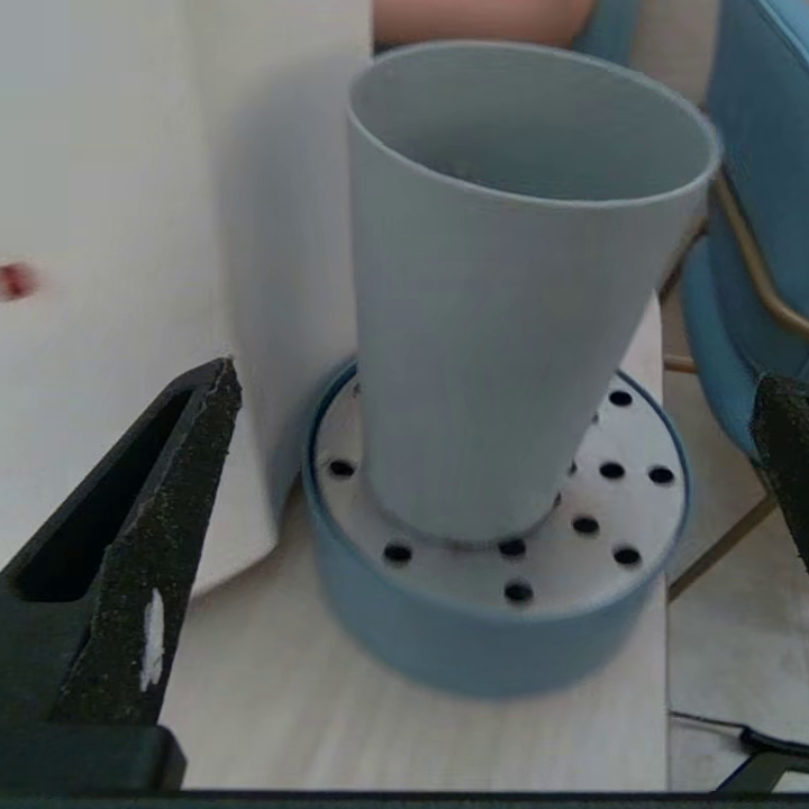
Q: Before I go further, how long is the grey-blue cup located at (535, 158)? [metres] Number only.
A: 0.124
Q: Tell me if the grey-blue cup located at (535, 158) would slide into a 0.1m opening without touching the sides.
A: Yes.
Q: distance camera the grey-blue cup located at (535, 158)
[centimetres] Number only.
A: 19.0
